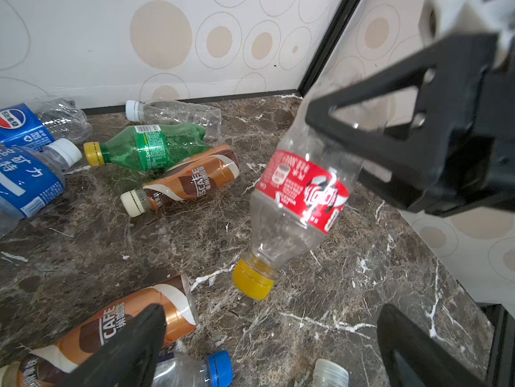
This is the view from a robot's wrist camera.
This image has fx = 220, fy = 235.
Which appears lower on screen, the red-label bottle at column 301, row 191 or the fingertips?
The fingertips
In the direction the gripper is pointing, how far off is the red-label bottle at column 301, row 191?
57 mm
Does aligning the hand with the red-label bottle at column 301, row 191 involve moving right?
Yep
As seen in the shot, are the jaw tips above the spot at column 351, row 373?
Yep
